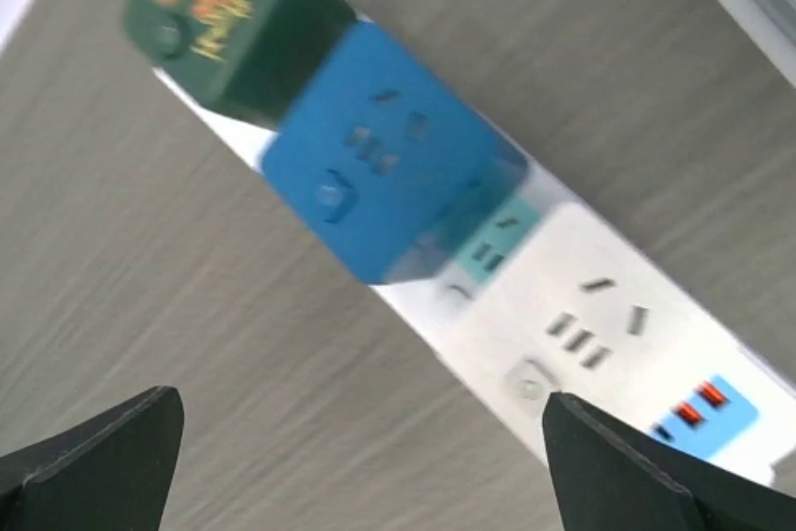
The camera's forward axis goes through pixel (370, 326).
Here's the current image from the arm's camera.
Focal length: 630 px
Prompt: The socket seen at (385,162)'s position minus the fingertip position, in camera axes x right, y down, z forward, units of cm: what is it?
Response: (0.7, -6.7, 3.7)

Prompt: What translation, in cm, carries the fingertip point onto the button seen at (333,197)? Express it along the camera axes: x right, y down, z forward.
Response: (-0.9, -5.7, 4.4)

